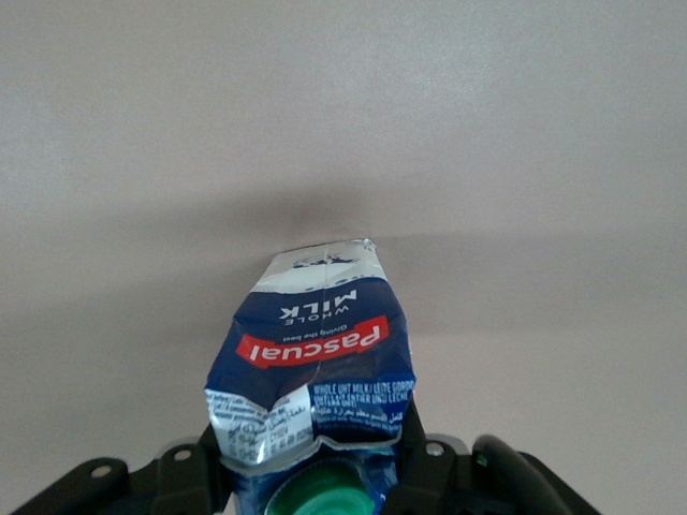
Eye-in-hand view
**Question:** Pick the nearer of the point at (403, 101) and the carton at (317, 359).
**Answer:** The carton at (317, 359) is closer.

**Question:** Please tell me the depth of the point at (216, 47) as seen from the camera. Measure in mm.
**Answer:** It's roughly 273 mm from the lens.

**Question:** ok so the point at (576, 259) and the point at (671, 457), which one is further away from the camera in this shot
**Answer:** The point at (671, 457) is the more distant one.

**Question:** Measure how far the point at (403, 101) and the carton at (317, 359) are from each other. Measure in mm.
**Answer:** It comes to 208 mm.

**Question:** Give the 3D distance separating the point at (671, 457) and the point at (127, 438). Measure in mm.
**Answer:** approx 479 mm

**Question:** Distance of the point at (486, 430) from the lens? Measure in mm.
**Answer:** The depth is 357 mm.

